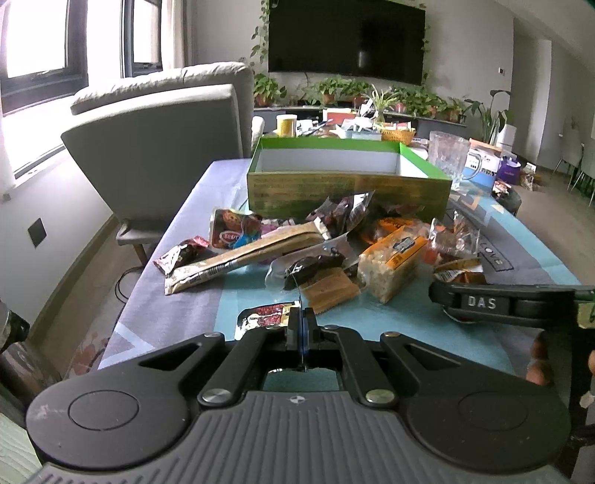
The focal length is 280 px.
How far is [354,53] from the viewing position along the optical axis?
2.21 m

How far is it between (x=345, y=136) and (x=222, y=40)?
201.7 cm

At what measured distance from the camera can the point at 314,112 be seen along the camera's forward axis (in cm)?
238.1

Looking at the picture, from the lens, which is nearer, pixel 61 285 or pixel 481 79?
pixel 61 285

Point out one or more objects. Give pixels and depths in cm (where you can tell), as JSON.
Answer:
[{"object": "small dark snack packet", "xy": [266, 317]}, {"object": "open green box", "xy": [349, 185], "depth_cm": 33.7}, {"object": "desk", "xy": [521, 268], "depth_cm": 28.3}]

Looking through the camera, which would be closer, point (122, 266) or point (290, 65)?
point (122, 266)

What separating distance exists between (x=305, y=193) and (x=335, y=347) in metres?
0.27

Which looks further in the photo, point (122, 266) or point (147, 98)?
point (122, 266)

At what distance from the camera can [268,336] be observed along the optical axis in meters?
0.10

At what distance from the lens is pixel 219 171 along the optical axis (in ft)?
1.76

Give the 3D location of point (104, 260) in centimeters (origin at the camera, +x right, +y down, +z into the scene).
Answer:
(-94.4, 5.2, 113.0)

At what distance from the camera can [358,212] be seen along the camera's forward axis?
30.5 cm

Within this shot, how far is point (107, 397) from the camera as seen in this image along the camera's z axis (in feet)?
0.16

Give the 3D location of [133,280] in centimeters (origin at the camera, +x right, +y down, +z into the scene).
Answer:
(-68.7, 12.6, 102.4)

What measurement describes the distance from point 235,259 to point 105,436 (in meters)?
0.23

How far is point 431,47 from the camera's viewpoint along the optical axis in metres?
2.16

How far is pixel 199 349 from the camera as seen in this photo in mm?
85

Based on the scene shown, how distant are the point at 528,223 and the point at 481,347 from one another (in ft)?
7.01
